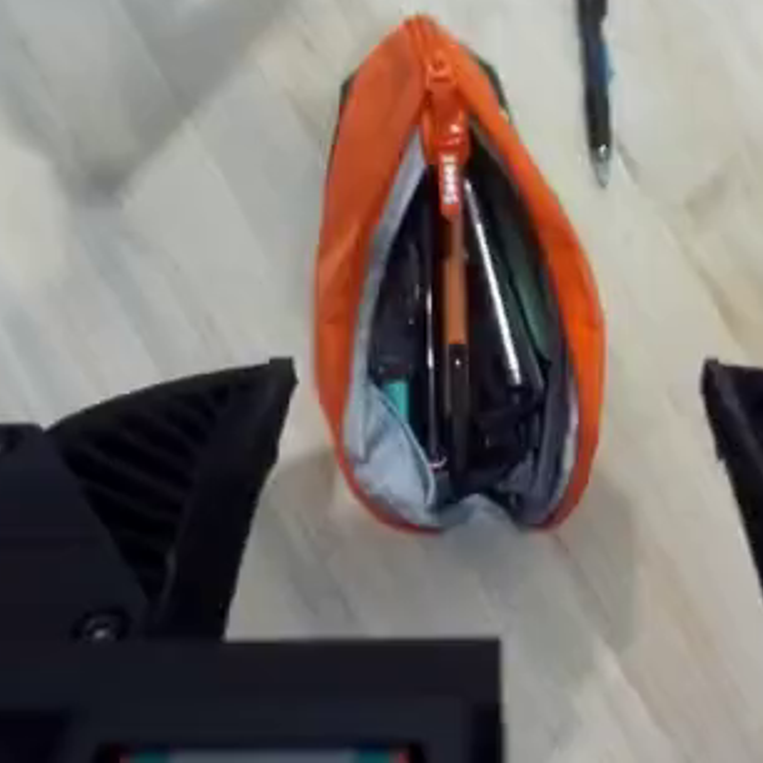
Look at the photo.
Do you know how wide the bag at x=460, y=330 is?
About 10.9 cm across.
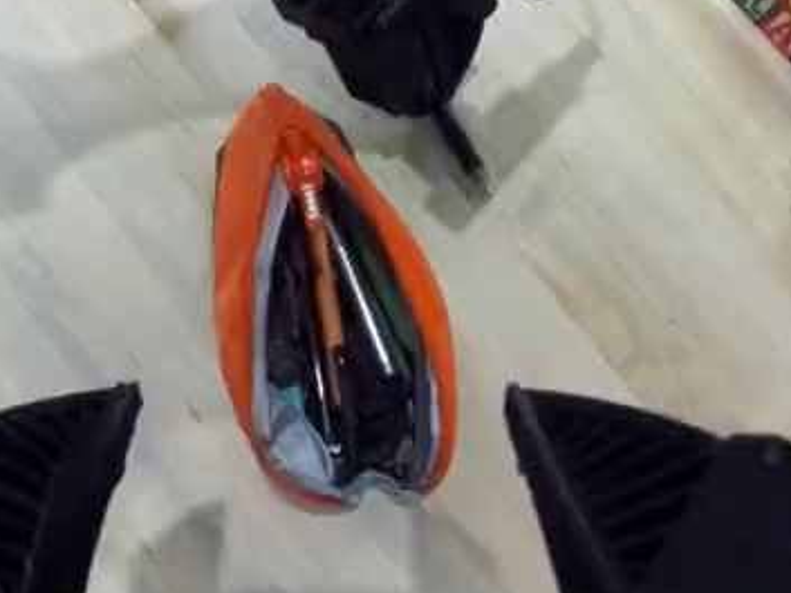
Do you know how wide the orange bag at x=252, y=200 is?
About 10.8 cm across.
